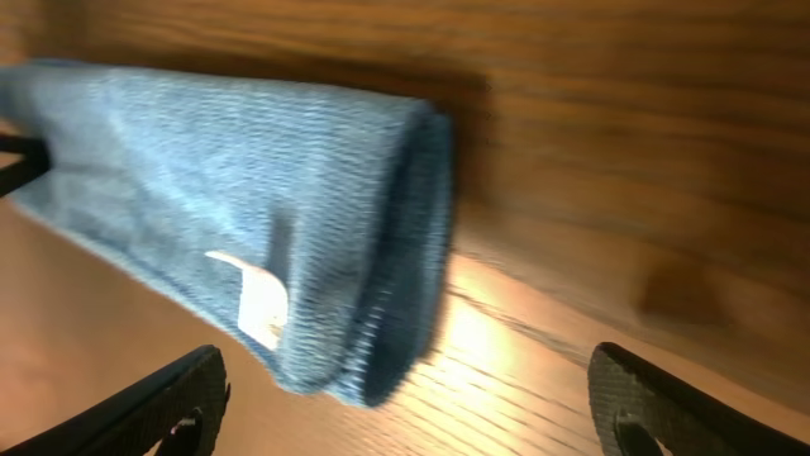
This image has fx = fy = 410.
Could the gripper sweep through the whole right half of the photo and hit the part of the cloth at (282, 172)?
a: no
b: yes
a
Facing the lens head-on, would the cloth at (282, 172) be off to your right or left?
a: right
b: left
a
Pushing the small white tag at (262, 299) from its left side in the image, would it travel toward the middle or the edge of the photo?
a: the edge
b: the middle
b
